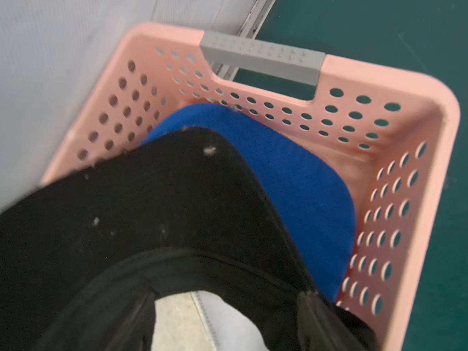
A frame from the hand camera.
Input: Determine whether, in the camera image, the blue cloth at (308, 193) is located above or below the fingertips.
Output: Above
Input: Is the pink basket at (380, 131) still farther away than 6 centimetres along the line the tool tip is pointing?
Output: Yes
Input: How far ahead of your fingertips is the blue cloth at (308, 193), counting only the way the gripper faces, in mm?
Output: Approx. 88 millimetres
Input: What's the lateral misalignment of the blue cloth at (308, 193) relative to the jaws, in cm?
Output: Right by 6.3 centimetres
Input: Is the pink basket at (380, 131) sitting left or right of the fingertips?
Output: Right
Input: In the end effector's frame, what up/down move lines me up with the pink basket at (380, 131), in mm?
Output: Up by 45 millimetres
